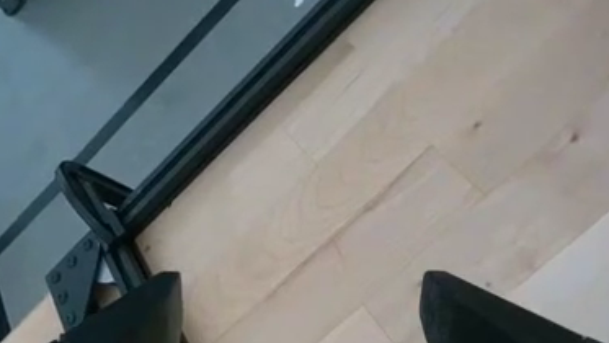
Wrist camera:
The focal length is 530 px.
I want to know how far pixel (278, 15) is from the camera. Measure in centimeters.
159.9 cm
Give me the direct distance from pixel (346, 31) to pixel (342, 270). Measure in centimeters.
17.3 cm
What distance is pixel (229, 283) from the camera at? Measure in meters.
0.358 m
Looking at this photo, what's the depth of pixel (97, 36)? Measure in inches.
78.8 in
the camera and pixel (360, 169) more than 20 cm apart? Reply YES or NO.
YES
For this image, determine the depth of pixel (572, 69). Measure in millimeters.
312 mm
